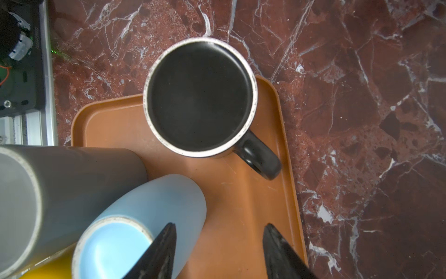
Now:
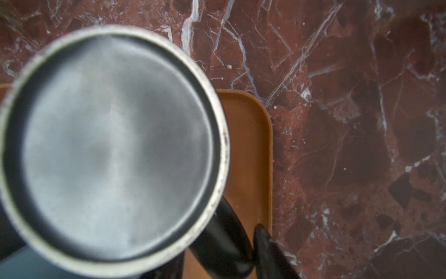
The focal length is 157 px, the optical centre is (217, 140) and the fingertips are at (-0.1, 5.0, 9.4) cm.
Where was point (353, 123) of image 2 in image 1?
[340, 82]
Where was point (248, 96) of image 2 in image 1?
[257, 77]
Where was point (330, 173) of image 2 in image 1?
[330, 123]
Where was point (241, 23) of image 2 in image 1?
[242, 29]
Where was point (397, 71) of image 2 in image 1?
[367, 37]
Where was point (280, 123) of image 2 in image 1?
[283, 93]
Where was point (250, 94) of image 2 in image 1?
[258, 76]
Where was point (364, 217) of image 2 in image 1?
[365, 152]
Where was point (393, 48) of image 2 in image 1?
[360, 21]
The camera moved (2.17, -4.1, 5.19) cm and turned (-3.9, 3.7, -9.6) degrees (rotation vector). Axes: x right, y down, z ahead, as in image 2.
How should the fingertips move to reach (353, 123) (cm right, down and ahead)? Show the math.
Match in image 1: (340, 82)
Lens distortion: small, but non-square pixels can throw off triangulation
Depth by eye ≈ 15.4 cm
Right of the camera = (x − centre x) × depth ÷ focal length = (353 − 217) × 15.4 ÷ 157 = 13.3 cm
Down from the camera = (y − centre y) × depth ÷ focal length = (123 − 140) × 15.4 ÷ 157 = -1.7 cm
Offset = (right, down, depth) − fingertips = (13.3, -1.7, 15.4) − (-0.1, 5.0, 9.4) = (13.4, -6.7, 6.0) cm
If I closed now, would that point be between the fingertips? no
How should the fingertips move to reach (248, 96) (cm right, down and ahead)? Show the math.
Match in image 1: (257, 77)
Lens distortion: small, but non-square pixels can throw off triangulation
Depth by eye ≈ 13.9 cm
Right of the camera ≈ 2.7 cm
Down from the camera ≈ -3.6 cm
Offset = (right, down, depth) − fingertips = (2.7, -3.6, 13.9) − (-0.1, 5.0, 9.4) = (2.8, -8.6, 4.5) cm
If I closed now, would that point be between the fingertips? no
